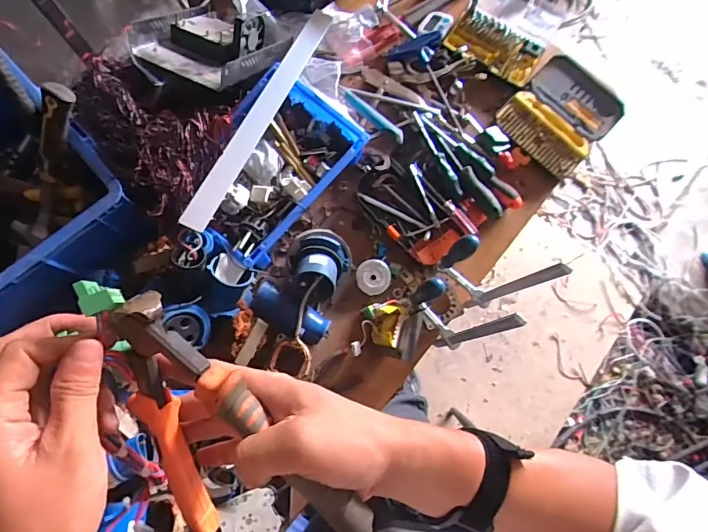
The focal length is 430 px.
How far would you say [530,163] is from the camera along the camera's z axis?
34.36 inches

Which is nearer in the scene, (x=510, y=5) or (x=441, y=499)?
(x=441, y=499)

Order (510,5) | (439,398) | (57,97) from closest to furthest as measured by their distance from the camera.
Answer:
(57,97) < (510,5) < (439,398)

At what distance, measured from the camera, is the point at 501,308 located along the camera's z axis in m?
1.522

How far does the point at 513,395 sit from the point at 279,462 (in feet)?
4.762

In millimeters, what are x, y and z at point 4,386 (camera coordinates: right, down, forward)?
(-169, 58, 208)

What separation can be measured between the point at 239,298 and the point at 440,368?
3.451 feet

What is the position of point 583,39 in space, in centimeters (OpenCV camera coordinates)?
(100.1, -98.8, 187.6)

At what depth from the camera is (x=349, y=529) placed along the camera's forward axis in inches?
9.31

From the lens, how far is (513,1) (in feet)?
3.112

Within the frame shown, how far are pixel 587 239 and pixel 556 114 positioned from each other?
3.091 ft

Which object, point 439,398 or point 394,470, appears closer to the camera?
point 394,470

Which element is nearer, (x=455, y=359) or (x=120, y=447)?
(x=120, y=447)

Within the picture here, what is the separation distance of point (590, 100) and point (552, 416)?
3.496ft

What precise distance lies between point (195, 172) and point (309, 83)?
10.35 inches

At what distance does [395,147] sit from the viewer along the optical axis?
833 mm

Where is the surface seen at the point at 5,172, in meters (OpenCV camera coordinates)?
(-0.610, -0.163, 0.754)

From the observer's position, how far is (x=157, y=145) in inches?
25.80

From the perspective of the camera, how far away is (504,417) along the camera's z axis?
57.57 inches

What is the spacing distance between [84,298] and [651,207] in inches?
77.54

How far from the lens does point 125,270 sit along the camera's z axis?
69.4cm

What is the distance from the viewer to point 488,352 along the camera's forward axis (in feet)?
4.889

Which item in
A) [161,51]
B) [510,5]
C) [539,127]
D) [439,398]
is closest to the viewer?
[161,51]
